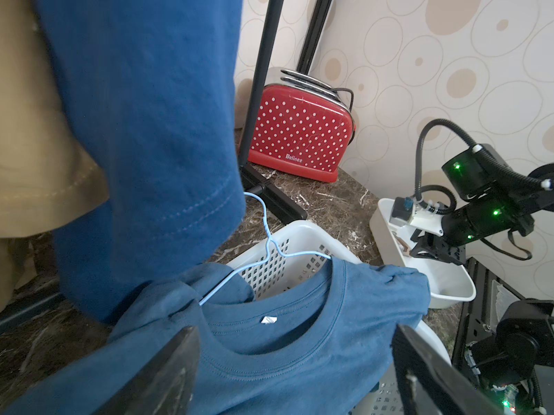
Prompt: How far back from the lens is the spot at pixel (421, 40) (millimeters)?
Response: 547

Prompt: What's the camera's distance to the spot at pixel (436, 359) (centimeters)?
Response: 7.0

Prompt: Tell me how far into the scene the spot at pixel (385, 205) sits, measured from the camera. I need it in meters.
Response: 0.560

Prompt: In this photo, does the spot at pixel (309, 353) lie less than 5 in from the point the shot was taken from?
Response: no

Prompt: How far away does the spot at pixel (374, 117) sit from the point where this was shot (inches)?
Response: 26.8

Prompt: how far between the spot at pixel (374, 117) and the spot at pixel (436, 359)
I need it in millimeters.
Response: 726

